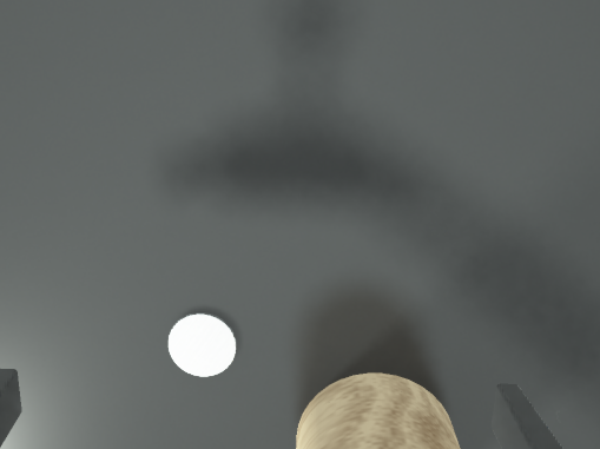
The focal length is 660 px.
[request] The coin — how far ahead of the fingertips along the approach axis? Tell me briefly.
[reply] Roughly 8.6 cm ahead of the tips.
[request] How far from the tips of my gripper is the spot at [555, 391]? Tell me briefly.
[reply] Something like 14.0 cm.
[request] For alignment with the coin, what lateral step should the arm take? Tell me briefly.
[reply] 2.1 cm to the left, roughly.
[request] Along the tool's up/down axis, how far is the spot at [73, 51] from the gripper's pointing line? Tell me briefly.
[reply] Roughly 6.2 cm up.
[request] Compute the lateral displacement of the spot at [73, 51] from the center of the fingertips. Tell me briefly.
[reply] I'd say 6.1 cm to the left.
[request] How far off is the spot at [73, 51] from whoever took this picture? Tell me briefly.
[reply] Roughly 21.3 cm.
